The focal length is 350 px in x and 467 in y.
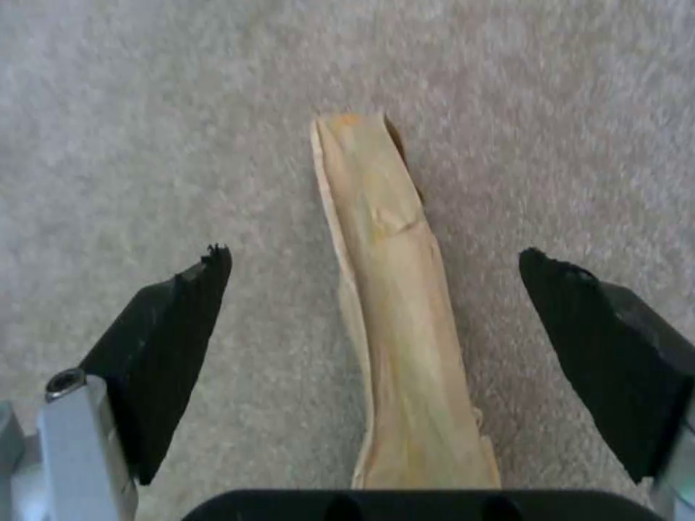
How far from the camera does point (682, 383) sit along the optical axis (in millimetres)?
68

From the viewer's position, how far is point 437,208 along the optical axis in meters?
0.211

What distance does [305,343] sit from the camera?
205 mm

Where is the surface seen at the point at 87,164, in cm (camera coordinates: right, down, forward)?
(-19.5, -5.5, 26.1)

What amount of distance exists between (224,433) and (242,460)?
1.6 centimetres

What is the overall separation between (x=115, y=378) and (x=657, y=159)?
0.856 feet

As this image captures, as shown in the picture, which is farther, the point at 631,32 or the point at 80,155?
the point at 80,155

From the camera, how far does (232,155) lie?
241 mm

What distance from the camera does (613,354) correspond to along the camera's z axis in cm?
8.3

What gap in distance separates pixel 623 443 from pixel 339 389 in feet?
0.445

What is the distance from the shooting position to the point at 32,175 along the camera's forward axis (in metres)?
0.268

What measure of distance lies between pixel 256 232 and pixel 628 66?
0.240m

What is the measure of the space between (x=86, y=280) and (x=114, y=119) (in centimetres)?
9.5

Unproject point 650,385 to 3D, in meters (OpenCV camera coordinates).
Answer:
(0.064, 0.019, 0.074)

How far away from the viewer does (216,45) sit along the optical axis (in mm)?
264

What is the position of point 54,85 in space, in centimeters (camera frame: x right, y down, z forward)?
(-23.9, -10.9, 28.4)

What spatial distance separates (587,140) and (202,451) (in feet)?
0.858

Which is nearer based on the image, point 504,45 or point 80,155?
point 504,45

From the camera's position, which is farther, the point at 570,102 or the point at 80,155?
the point at 80,155

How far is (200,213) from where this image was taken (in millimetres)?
235

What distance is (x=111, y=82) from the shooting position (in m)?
0.274
